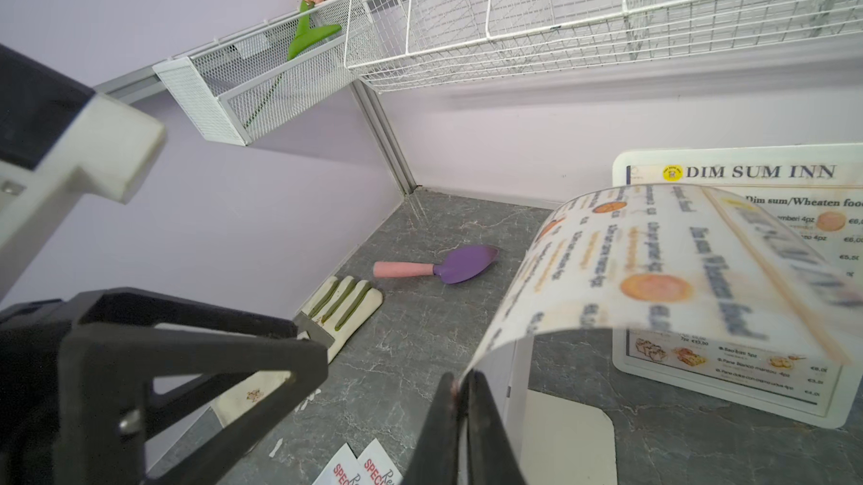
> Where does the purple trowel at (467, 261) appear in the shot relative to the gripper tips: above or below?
above
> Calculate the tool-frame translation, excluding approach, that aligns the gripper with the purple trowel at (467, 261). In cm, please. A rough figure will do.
1cm right, then 22cm down
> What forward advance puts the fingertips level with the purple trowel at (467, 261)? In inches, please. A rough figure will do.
15in
